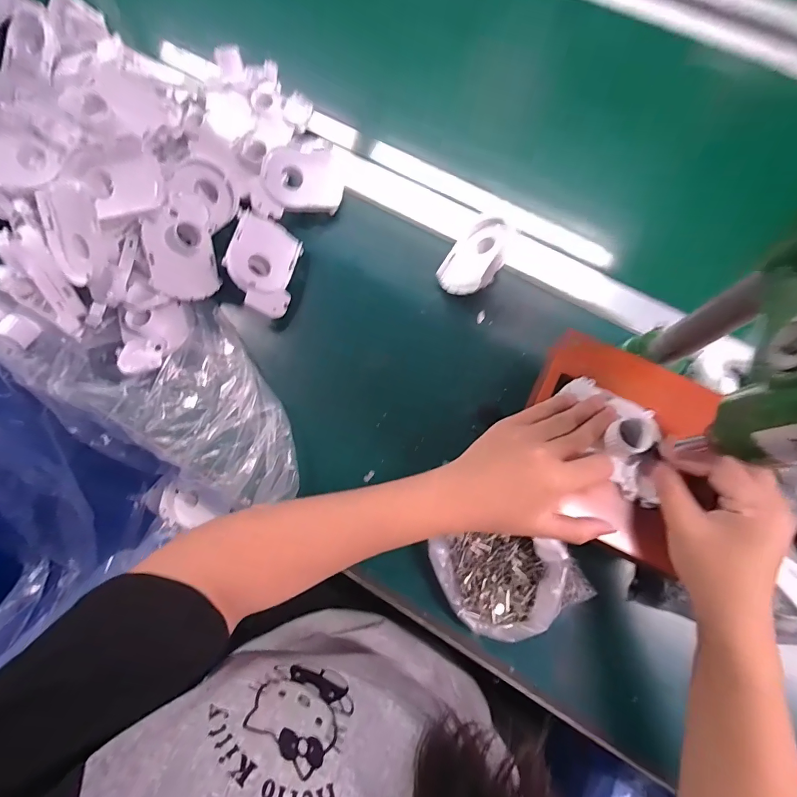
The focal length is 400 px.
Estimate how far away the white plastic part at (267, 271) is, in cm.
41.2
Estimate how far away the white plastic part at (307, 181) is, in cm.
45.0
